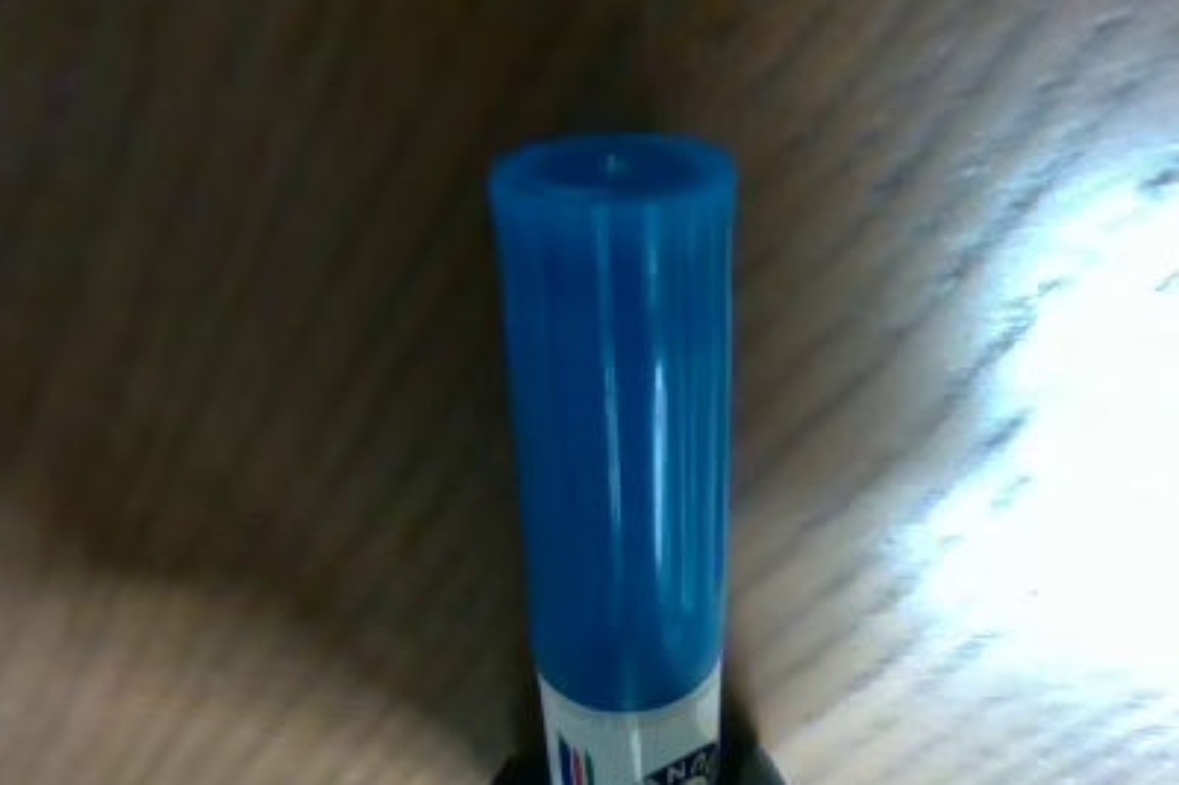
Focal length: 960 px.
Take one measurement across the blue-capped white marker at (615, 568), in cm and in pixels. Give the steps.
Actual span ~ 1.4 cm
Endpoints: (530, 568), (724, 568)
Apparent span = 724 - 530 = 194 px
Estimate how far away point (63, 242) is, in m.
0.069
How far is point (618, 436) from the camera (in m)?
0.061
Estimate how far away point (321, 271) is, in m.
0.069
